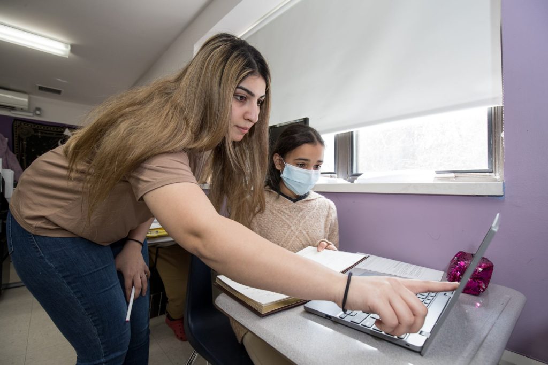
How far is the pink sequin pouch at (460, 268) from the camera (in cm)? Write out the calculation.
Endpoints: (447, 267), (490, 279)
Real span ≈ 11.4 cm
Span in pixels = √((490 − 447)² + (279 − 267)²) = 45 px
Focal length ≈ 260 px
Depth = focal length × real span ÷ span in pixels = 260 × 11.4 ÷ 45 = 65.9 cm
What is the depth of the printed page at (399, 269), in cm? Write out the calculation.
Endpoints: (360, 263), (444, 273)
Real span ≈ 27.7 cm
Span in pixels = √((444 − 360)² + (273 − 263)²) = 85 px
Depth = focal length × real span ÷ span in pixels = 260 × 27.7 ÷ 85 = 84.7 cm
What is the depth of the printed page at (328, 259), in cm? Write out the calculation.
Endpoints: (297, 252), (362, 261)
Real span ≈ 19.6 cm
Span in pixels = √((362 − 297)² + (261 − 252)²) = 66 px
Depth = focal length × real span ÷ span in pixels = 260 × 19.6 ÷ 66 = 77.2 cm
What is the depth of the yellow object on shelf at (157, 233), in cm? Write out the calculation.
Endpoints: (146, 235), (167, 233)
Real span ≈ 12.0 cm
Span in pixels = √((167 − 146)² + (235 − 233)²) = 21 px
Depth = focal length × real span ÷ span in pixels = 260 × 12.0 ÷ 21 = 148.6 cm
